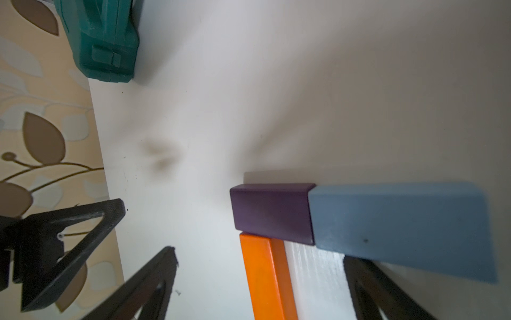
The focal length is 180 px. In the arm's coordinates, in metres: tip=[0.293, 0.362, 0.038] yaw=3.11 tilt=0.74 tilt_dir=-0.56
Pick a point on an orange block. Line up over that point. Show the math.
Orange block: at (268, 278)
Where the gripper would land: (278, 243)
Error right in the picture ≈ -0.008 m
Error up in the picture ≈ -0.027 m
Picture right, in the arm's axes = (cos(yaw), sin(yaw)) = (cos(3.11), sin(3.11)) = (-1.000, 0.032)
Picture up, in the arm's axes = (-sin(yaw), cos(yaw)) = (-0.032, -1.000)
Move = error right × picture right + error up × picture up = -0.008 × (-1.000, 0.032) + (-0.027) × (-0.032, -1.000) = (0.009, 0.027) m
New position = tip + move = (0.293, 0.362) + (0.009, 0.027) = (0.302, 0.389) m
Distance to move = √(0.009² + 0.027²) = 0.028 m
Lined up before moving (within 0.02 m)? 0.028 ≥ 0.02, so no
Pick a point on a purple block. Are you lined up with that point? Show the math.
Purple block: at (270, 207)
Where the gripper would land: (278, 243)
Error right in the picture ≈ -0.006 m
Error up in the picture ≈ 0.020 m
Picture right, in the arm's axes = (cos(yaw), sin(yaw)) = (cos(3.11), sin(3.11)) = (-1.000, 0.032)
Picture up, in the arm's axes = (-sin(yaw), cos(yaw)) = (-0.032, -1.000)
Move = error right × picture right + error up × picture up = -0.006 × (-1.000, 0.032) + 0.020 × (-0.032, -1.000) = (0.005, -0.020) m
New position = tip + move = (0.293, 0.362) + (0.005, -0.020) = (0.298, 0.342) m
Distance to move = √(0.005² + (-0.020)²) = 0.021 m
Lined up (within 0.02 m)? 0.021 ≥ 0.02, so no
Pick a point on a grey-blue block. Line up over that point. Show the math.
Grey-blue block: at (421, 226)
Where the gripper would land: (278, 243)
Error right in the picture ≈ 0.063 m
Error up in the picture ≈ 0.029 m
Picture right, in the arm's axes = (cos(yaw), sin(yaw)) = (cos(3.11), sin(3.11)) = (-1.000, 0.032)
Picture up, in the arm's axes = (-sin(yaw), cos(yaw)) = (-0.032, -1.000)
Move = error right × picture right + error up × picture up = 0.063 × (-1.000, 0.032) + 0.029 × (-0.032, -1.000) = (-0.064, -0.027) m
New position = tip + move = (0.293, 0.362) + (-0.064, -0.027) = (0.229, 0.335) m
Distance to move = √((-0.064)² + (-0.027)²) = 0.069 m
Lined up before moving (within 0.02 m)? 0.069 ≥ 0.02, so no
